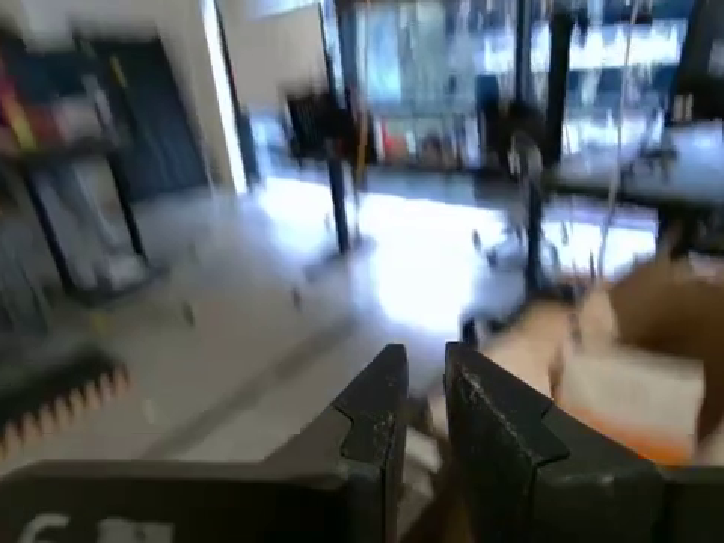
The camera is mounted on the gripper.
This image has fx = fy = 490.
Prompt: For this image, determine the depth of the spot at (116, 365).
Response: 2.43 metres

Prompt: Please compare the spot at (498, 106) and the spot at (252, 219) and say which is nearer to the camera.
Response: the spot at (498, 106)

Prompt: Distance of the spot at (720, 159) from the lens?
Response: 1.15 metres

